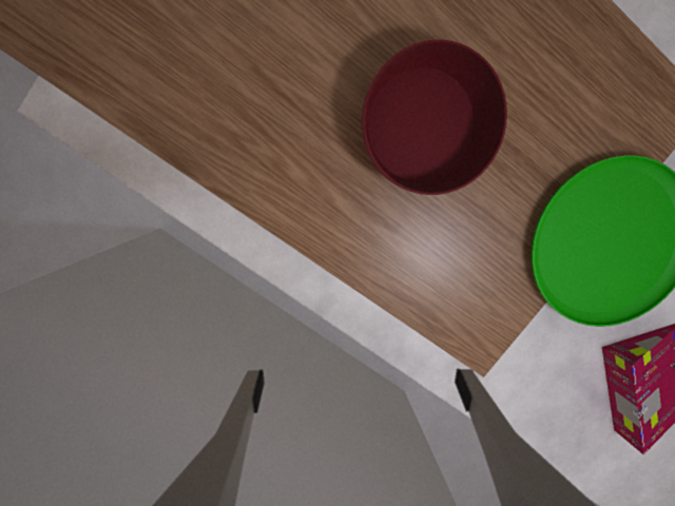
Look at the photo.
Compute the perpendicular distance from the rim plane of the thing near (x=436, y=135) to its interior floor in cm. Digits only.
4
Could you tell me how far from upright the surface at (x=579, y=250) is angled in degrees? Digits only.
90
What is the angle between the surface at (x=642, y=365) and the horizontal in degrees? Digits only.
22
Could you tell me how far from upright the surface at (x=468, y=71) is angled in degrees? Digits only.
15
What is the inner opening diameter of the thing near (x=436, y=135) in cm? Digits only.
12
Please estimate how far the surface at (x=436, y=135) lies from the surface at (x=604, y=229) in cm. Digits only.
22
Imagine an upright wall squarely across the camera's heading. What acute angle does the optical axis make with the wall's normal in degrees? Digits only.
77
